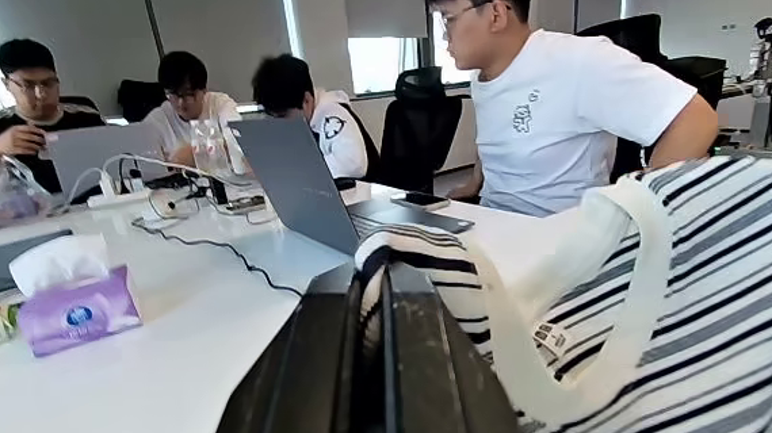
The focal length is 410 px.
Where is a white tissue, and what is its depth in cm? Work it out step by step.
Position in the image: (61, 263)
Edge pixels: (53, 240), (65, 283)
Apparent span = √((65 - 53)² + (283 - 240)²) = 45 px
True span ≈ 5.8 cm
Distance = focal length · true span / apparent span = 410 · 5.8 / 45 = 52.8 cm
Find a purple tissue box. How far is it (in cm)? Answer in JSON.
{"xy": [77, 311], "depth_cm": 47.9}
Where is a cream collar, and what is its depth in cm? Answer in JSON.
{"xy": [631, 299], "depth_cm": 15.1}
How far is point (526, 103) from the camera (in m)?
0.922
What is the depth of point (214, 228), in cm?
87.7
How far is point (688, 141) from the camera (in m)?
0.753
